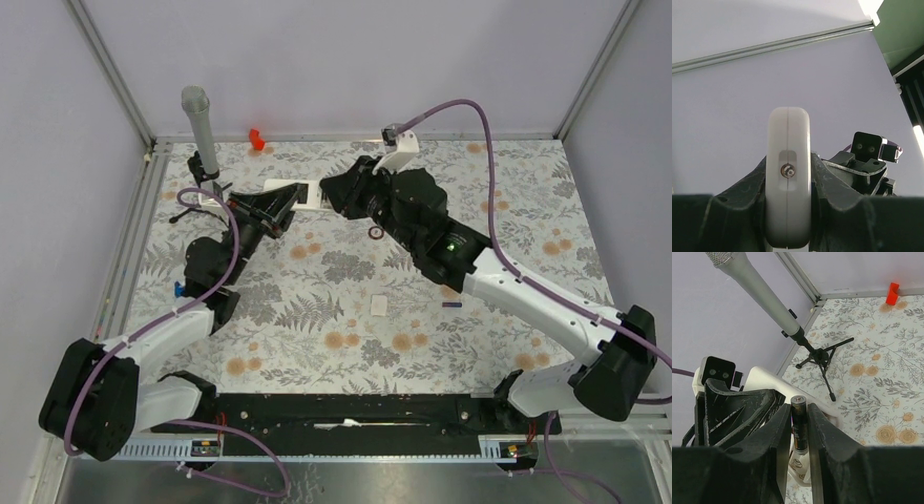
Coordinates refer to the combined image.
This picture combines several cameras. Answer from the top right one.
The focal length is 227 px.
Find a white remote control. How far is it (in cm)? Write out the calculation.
Pixel: (787, 152)
Endpoints: (765, 177), (810, 177)
Size in the image = 810 − 765 = 45 px
Actual size ≈ 1.6 cm
Depth = focal length × actual size / size in the image = 227 × 1.6 / 45 = 8.1 cm
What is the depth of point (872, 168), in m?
0.254
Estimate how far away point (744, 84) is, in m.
0.884
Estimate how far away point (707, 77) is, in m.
0.869
